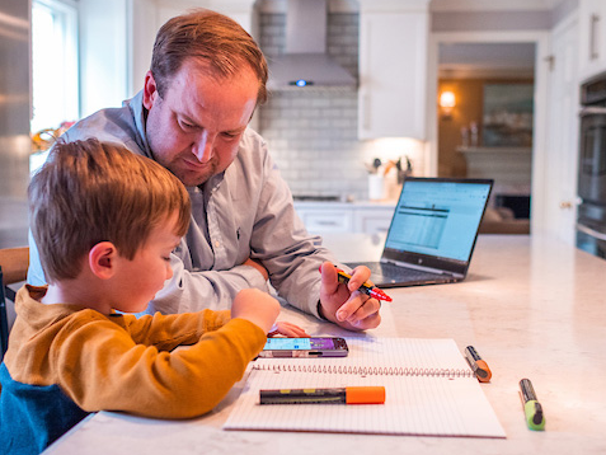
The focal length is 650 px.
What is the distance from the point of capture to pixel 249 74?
1.26 m

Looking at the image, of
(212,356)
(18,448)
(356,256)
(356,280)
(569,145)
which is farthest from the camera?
(569,145)

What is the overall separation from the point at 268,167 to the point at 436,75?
4.38 m

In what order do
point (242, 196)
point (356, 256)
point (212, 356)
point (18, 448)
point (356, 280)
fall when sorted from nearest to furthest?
point (212, 356) → point (18, 448) → point (356, 280) → point (242, 196) → point (356, 256)

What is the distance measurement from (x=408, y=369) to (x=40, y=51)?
4.16 m

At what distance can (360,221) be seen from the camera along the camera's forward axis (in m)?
5.21

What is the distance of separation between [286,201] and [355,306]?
1.84 feet

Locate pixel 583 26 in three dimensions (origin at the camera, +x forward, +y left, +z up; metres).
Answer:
(4.43, -1.92, 1.38)

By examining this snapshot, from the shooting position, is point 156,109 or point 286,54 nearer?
point 156,109

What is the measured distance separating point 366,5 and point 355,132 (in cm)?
108

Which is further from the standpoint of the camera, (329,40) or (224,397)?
(329,40)

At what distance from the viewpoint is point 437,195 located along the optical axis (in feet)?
6.42

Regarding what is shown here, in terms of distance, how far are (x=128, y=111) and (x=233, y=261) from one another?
1.37 ft

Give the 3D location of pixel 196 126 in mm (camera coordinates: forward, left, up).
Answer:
(1245, 204, 193)

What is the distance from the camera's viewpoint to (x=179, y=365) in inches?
29.5

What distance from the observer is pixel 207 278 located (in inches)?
52.1

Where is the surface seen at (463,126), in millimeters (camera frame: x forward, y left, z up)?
(11471, -2834, 1789)

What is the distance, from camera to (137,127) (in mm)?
1360

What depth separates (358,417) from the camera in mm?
761

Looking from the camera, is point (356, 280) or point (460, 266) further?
point (460, 266)

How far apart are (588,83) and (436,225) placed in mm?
2988

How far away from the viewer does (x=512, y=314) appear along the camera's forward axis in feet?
4.41

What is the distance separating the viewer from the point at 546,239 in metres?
2.74
